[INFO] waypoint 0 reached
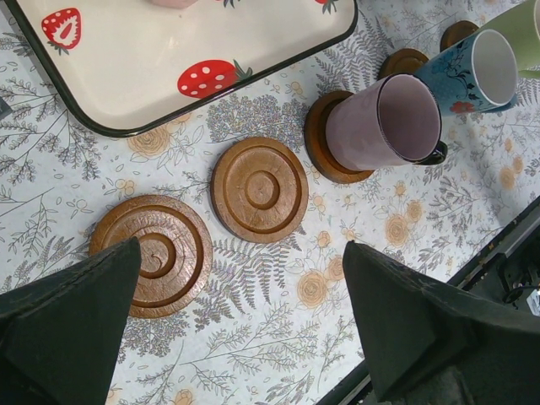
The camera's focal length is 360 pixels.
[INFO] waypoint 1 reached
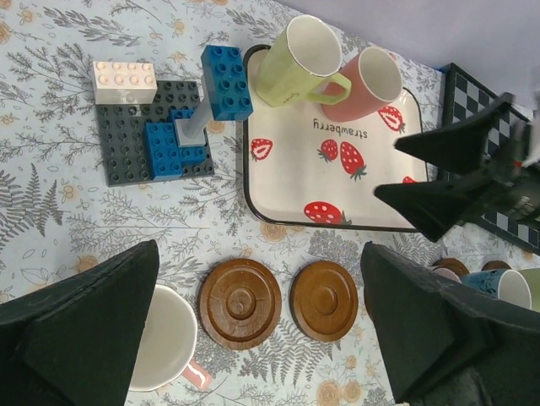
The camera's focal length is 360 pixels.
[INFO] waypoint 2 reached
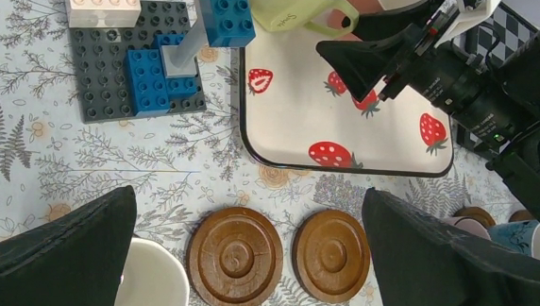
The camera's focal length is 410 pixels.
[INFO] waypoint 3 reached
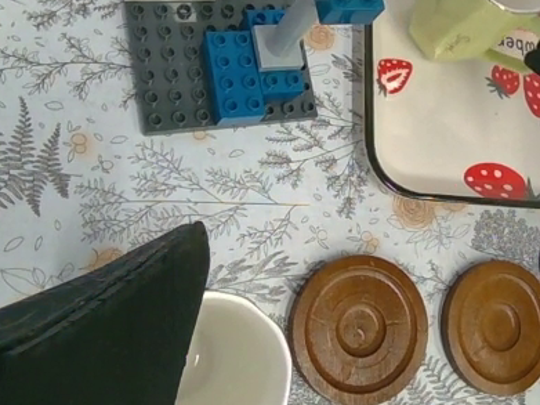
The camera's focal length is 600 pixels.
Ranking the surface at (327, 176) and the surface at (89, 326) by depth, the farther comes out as the surface at (327, 176).
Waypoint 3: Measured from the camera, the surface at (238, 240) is 438mm away.
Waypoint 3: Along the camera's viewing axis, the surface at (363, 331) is 446mm out.
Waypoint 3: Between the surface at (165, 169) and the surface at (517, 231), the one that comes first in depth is the surface at (165, 169).
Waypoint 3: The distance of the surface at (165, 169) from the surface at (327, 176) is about 121mm.
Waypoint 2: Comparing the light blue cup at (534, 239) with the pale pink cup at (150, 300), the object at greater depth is the light blue cup.
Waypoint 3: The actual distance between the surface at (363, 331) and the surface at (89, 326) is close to 373mm.
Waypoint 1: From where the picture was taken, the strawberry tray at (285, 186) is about 517mm away.
